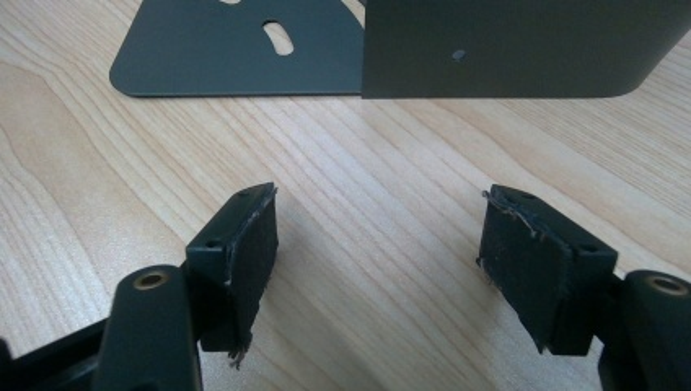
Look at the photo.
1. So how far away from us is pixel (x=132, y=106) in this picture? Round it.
14 centimetres
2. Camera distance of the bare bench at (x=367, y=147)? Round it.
13 centimetres
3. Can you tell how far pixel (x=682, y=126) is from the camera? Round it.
13 centimetres
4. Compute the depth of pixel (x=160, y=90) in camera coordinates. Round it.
14 centimetres
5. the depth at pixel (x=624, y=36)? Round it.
11 centimetres
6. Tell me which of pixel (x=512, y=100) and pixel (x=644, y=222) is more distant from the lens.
Pixel (x=512, y=100)
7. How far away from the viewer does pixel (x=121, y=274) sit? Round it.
10 centimetres
